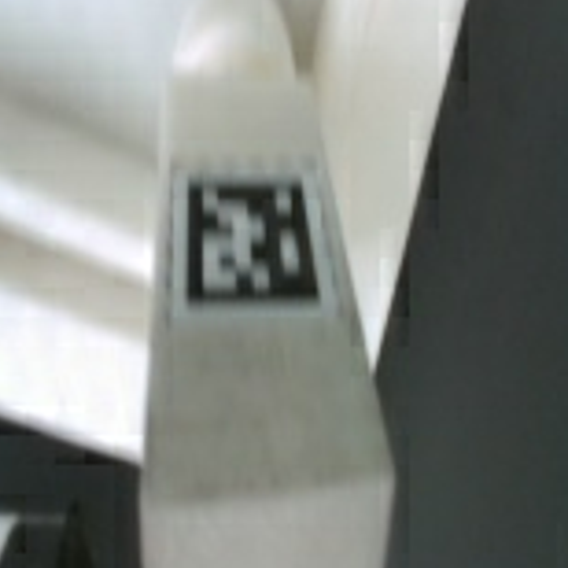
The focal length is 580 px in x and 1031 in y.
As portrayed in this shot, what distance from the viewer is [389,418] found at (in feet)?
0.659

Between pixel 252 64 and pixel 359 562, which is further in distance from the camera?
pixel 252 64

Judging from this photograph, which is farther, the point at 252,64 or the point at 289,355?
the point at 252,64

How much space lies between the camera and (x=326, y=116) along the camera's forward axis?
13.9cm

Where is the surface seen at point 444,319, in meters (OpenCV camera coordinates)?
(0.053, 0.007, 0.192)

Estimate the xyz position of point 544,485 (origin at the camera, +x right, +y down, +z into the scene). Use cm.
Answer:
(9.6, 4.2, 21.5)

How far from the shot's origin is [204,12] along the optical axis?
0.146 meters

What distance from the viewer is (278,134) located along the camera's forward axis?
4.50 inches

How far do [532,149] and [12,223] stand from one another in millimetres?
149

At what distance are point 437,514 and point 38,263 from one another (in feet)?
0.472

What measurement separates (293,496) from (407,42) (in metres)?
0.084

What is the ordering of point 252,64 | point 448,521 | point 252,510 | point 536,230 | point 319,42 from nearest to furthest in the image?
point 252,510
point 252,64
point 319,42
point 536,230
point 448,521

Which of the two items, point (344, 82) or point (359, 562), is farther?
point (344, 82)

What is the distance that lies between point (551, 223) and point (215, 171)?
12.6cm

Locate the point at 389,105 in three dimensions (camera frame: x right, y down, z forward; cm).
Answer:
(2.5, -2.4, 14.0)

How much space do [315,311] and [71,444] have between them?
0.431 feet

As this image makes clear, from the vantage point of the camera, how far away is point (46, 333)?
0.508 ft

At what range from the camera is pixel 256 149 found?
11.1 cm

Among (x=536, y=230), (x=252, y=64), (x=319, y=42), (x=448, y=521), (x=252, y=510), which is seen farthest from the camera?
(x=448, y=521)

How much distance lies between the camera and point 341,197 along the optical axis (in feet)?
0.478

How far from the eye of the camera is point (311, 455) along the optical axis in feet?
0.242

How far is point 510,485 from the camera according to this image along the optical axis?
0.213m

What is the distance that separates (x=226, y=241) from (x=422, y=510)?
141 mm
